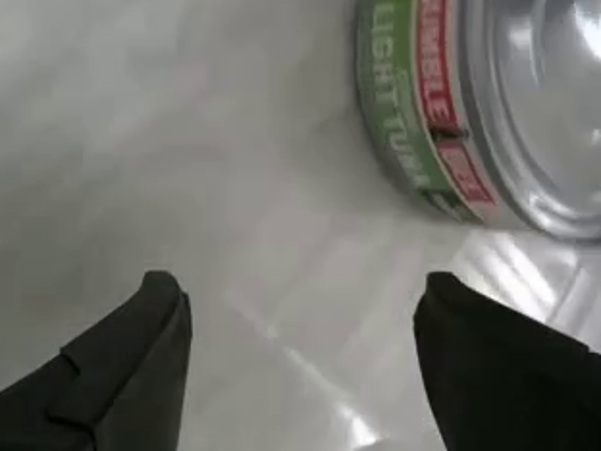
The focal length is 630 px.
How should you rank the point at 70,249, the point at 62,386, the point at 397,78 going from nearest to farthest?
1. the point at 62,386
2. the point at 70,249
3. the point at 397,78

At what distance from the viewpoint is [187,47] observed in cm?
11.3

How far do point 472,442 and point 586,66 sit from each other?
83 mm

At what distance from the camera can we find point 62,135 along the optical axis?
0.102 metres

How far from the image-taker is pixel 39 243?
10.3 centimetres

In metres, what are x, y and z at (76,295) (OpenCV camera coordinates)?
(-0.040, 0.012, 0.107)

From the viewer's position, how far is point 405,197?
0.488 feet

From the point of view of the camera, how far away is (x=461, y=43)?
115 millimetres

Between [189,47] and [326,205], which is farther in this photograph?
[326,205]

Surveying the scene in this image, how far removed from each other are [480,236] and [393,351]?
1.52 inches

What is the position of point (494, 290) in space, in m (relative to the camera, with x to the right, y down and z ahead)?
(0.051, 0.017, 0.171)

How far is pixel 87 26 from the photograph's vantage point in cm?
10.3

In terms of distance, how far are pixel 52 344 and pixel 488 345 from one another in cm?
7.1

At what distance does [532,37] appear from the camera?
123 millimetres

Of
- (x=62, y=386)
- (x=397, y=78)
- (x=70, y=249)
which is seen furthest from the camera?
(x=397, y=78)

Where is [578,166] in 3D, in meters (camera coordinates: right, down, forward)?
(0.057, -0.012, 0.134)

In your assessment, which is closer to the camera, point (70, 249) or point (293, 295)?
point (70, 249)

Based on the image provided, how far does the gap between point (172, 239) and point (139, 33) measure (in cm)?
3.8

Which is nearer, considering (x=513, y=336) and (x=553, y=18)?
(x=513, y=336)

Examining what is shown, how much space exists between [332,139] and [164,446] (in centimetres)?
7.4

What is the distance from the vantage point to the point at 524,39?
0.122m

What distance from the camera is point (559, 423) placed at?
68 mm

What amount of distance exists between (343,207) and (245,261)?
0.027m
